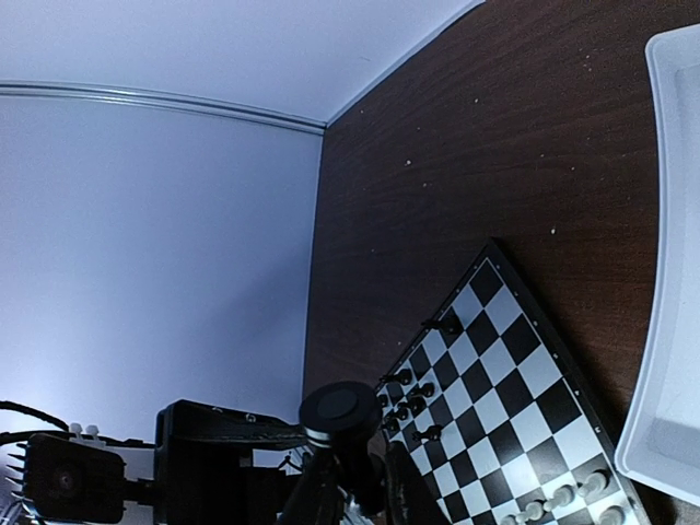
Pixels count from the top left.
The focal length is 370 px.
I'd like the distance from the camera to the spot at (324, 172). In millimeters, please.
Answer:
789 mm
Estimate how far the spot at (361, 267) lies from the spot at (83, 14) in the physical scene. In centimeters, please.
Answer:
63.7 cm
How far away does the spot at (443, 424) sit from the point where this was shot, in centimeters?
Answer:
34.3 cm
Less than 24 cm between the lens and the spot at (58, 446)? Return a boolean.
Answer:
true
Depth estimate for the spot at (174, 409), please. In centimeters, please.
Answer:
16.5 cm
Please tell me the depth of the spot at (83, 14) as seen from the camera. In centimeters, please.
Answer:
39.8 cm
